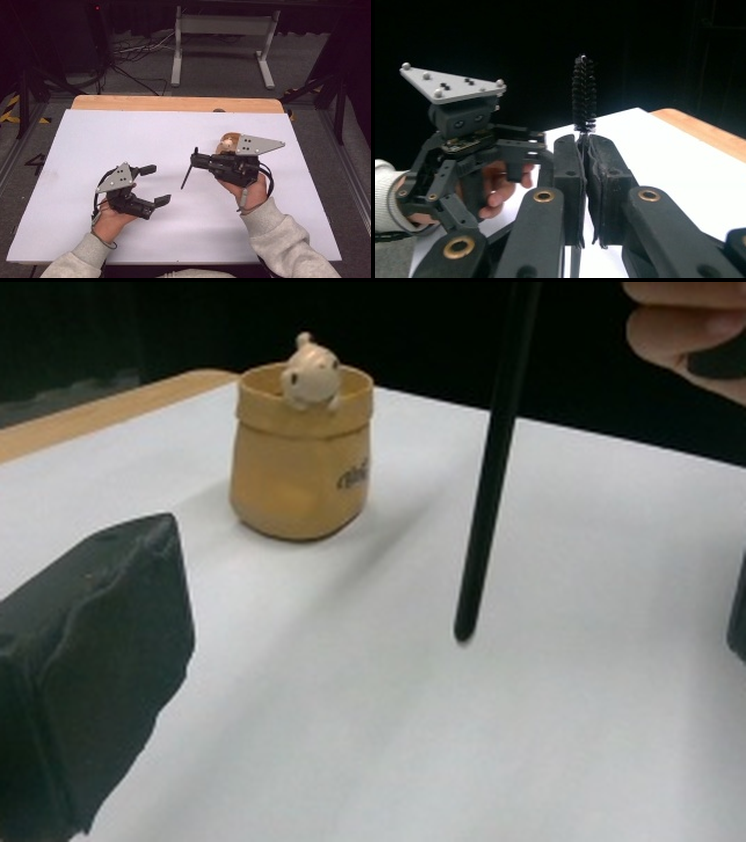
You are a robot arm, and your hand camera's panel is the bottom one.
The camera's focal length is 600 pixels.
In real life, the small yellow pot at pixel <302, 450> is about one hundred three millimetres long.
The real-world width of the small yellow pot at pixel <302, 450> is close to seventy millimetres.
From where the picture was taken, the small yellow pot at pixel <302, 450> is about three hundred four millimetres away.
